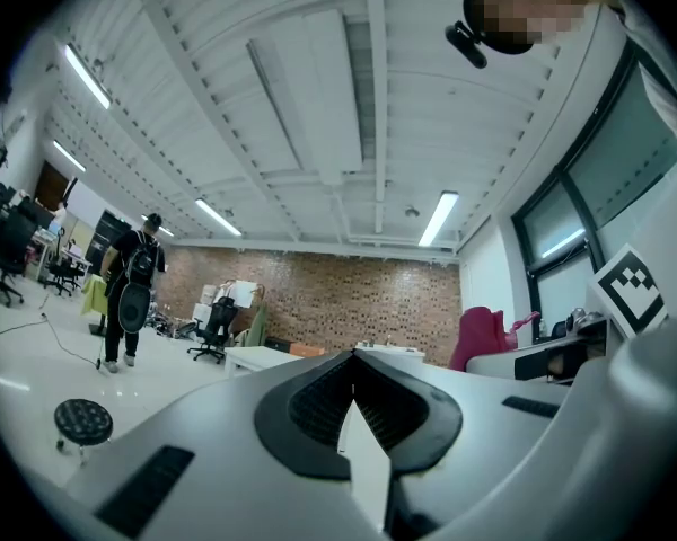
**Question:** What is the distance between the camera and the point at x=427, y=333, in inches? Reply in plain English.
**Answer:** The distance from the camera to the point at x=427, y=333 is 103.4 in.

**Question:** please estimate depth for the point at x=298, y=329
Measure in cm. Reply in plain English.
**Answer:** The point at x=298, y=329 sits 305.9 cm from the camera.

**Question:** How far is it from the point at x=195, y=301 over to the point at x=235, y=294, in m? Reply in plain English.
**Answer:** The point at x=235, y=294 lies at a distance from the point at x=195, y=301 of about 1.946 m.

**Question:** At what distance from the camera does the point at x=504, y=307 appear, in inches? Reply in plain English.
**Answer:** The distance from the camera to the point at x=504, y=307 is 58.8 in.

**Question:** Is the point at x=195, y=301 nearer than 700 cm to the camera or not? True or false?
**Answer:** true

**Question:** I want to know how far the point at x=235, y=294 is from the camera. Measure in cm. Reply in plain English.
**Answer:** Looking through the camera, the point at x=235, y=294 is about 300.0 cm away.

